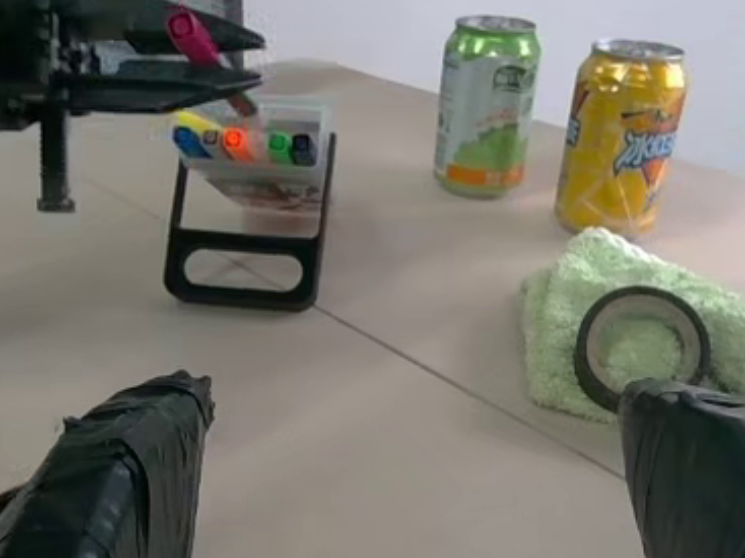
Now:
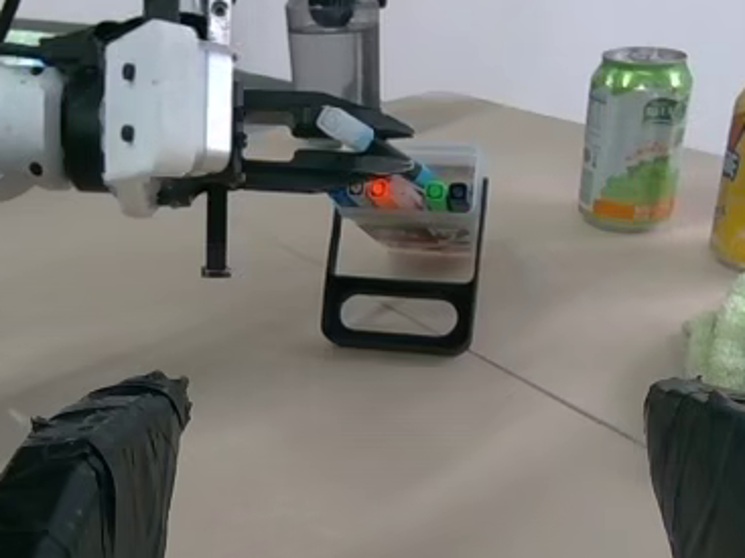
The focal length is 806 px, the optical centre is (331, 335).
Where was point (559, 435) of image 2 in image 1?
[399, 387]
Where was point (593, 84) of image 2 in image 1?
[447, 50]
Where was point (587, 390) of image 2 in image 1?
[429, 345]
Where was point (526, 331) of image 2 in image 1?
[374, 289]
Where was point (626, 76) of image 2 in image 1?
[478, 42]
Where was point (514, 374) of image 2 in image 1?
[360, 329]
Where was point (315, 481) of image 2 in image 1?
hidden
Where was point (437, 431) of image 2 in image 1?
[279, 384]
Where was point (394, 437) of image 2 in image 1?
[235, 390]
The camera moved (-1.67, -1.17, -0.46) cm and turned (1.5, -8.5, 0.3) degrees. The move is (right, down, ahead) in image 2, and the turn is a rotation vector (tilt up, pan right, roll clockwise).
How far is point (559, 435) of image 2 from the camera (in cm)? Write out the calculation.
Same point in image 1: (399, 387)
Lens distortion: small
Corrected for the turn = (399, 387) rotated by (-1.5, 8.5, -0.3) degrees = (522, 409)
Disparity in x = 522 - 559 = -37 px
Pixels from centre = 522 - 331 = 191 px
Depth = (focal length * move right - pixels from centre * move ahead) / disparity = (806 * (-1.67) - 191 * (-0.46)) / (-37) = (-1346.02 - (-87.86)) / (-37) = -1258.16 / (-37) = 34.0 cm
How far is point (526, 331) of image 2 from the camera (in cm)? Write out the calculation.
Same point in image 1: (374, 289)
Lens distortion: small
Corrected for the turn = (374, 289) rotated by (-1.5, 8.5, -0.3) degrees = (495, 309)
Disparity in x = 495 - 526 = -31 px
Pixels from centre = 495 - 331 = 164 px
Depth = (focal length * move right - pixels from centre * move ahead) / disparity = (806 * (-1.67) - 164 * (-0.46)) / (-31) = (-1346.02 - (-75.44)) / (-31) = -1270.58 / (-31) = 41.0 cm
